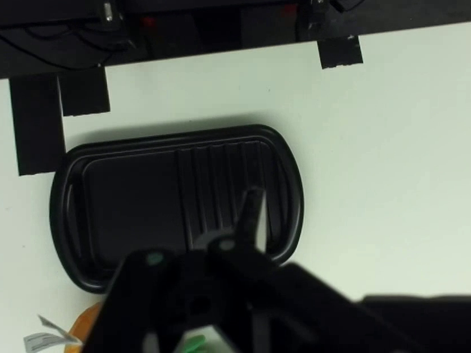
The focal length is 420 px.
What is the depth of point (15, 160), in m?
0.446
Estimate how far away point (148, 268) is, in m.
0.103
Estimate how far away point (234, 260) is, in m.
0.108
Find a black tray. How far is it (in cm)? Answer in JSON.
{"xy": [148, 192], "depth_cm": 45.8}
